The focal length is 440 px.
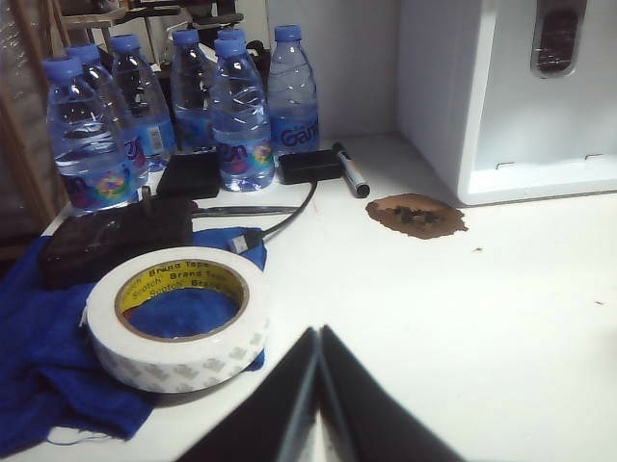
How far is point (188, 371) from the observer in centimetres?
27.8

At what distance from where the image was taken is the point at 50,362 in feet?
0.98

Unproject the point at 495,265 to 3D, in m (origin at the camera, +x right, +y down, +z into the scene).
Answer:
(0.158, 0.029, 0.390)

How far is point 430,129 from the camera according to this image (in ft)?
1.76

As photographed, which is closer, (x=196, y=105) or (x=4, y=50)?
(x=196, y=105)

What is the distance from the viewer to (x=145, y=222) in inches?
15.85

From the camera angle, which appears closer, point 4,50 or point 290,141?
point 290,141

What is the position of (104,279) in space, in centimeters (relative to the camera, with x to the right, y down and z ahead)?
(-16.2, 3.6, 33.6)

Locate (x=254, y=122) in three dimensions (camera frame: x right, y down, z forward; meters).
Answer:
(-0.074, -0.130, 0.519)

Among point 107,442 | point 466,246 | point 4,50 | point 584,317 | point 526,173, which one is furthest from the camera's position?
point 4,50

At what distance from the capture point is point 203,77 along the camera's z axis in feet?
1.97

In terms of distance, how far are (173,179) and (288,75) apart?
8.03 inches

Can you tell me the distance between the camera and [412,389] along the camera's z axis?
0.29 meters

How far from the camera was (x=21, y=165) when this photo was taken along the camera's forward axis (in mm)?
1622

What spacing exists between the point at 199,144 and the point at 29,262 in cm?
29.4

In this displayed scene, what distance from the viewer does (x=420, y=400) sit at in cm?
28.5

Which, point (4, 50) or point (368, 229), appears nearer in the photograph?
point (368, 229)

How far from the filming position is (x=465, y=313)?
1.133 feet

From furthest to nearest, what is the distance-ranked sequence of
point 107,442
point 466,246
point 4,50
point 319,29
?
1. point 4,50
2. point 319,29
3. point 466,246
4. point 107,442

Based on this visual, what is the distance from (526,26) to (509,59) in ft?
0.10

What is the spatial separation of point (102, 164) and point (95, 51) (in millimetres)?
134

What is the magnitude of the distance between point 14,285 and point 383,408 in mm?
436

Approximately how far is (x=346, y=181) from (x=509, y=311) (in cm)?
27.7
